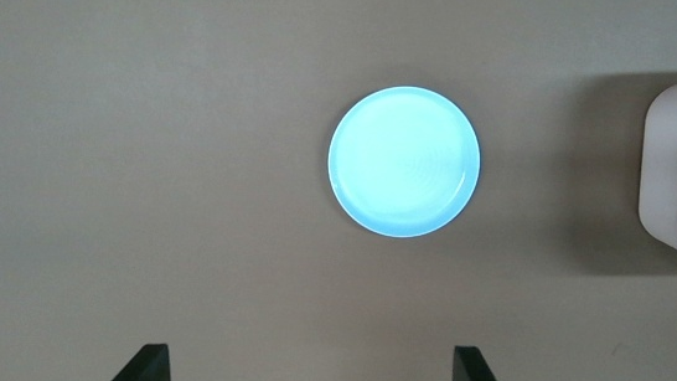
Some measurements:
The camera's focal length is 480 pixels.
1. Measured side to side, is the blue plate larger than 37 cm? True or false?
False
